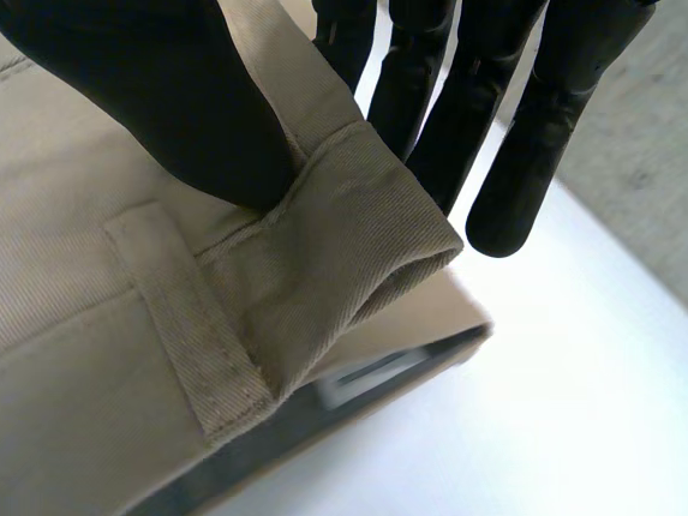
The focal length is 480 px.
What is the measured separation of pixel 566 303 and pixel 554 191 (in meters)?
0.25

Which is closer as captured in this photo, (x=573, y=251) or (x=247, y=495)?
(x=247, y=495)

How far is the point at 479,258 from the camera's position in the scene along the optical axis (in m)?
0.38

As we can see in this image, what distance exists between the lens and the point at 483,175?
50.5 centimetres

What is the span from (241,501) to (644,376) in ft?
1.22

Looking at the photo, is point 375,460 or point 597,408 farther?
point 597,408

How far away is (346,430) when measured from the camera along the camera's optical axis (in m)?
0.21

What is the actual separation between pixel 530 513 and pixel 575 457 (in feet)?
0.21

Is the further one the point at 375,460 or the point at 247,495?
the point at 375,460

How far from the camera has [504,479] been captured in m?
0.24

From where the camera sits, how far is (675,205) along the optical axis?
1.855ft

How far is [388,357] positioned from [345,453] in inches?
2.11

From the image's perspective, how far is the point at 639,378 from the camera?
39.1 cm

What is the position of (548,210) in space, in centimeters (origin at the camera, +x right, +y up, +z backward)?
(23.8, 5.5, -54.5)

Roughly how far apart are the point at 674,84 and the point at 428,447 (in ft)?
1.82

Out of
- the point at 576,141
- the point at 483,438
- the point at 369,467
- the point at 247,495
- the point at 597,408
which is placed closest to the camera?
the point at 247,495

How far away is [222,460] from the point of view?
0.17 meters

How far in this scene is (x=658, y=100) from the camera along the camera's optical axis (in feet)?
1.82

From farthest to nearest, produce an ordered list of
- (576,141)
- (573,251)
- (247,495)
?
(576,141) → (573,251) → (247,495)

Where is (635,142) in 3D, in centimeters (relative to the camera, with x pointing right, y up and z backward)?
(36.7, 14.6, -58.0)

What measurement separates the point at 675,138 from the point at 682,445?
37.3 cm

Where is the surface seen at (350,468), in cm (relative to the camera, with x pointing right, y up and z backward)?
(0.3, -8.9, -20.2)

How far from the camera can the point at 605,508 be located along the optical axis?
0.27 metres
